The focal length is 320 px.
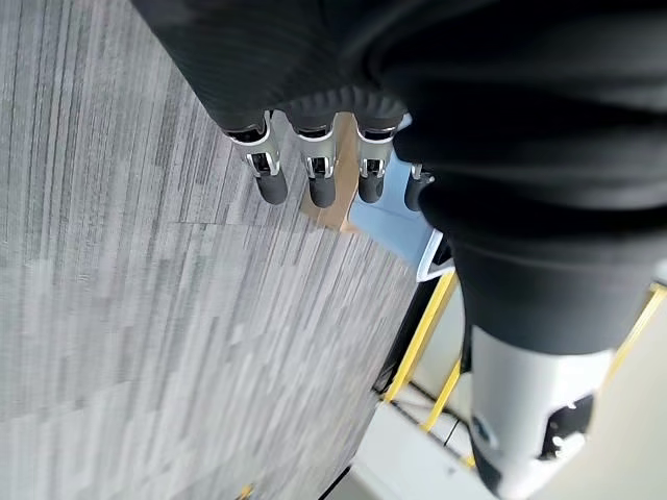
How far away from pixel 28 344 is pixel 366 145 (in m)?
0.67

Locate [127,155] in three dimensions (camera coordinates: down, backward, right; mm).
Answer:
(-178, -515, -335)

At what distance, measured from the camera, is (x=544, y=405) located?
6.6cm

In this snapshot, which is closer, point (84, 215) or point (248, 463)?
point (84, 215)

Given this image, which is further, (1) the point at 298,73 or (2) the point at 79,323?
(2) the point at 79,323

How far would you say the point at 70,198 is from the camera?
1.598 feet

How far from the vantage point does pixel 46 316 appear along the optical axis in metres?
0.54

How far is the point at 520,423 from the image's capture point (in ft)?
0.23

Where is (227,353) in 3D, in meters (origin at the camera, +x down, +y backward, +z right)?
(0.240, -0.923, -0.319)

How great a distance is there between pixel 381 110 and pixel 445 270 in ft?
2.47

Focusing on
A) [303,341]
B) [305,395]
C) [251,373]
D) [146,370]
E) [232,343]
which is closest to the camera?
[146,370]

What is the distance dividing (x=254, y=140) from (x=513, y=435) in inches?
5.07

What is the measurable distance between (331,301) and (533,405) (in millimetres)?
1182

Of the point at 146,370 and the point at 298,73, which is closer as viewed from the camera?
the point at 298,73

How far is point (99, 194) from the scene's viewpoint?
1.680ft

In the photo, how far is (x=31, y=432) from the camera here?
0.60m

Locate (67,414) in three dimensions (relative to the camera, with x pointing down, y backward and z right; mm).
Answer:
(287, -641, -538)

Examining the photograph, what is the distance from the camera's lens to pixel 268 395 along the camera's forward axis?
1199 millimetres

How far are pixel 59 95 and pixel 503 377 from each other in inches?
23.38

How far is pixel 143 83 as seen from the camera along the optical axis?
0.48m

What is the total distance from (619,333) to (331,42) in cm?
7.7

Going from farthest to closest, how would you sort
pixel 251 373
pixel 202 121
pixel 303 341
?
1. pixel 303 341
2. pixel 251 373
3. pixel 202 121

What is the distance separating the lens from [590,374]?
63mm
